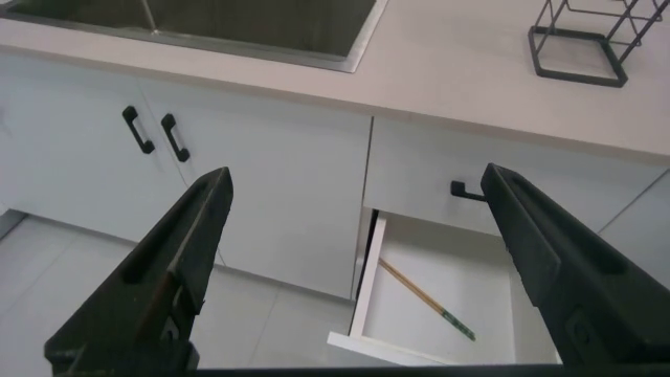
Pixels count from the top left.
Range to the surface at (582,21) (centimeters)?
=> The camera is 62.8cm from the surface at (582,21).
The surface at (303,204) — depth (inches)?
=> 24.6in.
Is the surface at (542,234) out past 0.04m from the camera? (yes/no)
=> Yes.
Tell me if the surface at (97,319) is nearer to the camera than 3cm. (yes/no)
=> No.
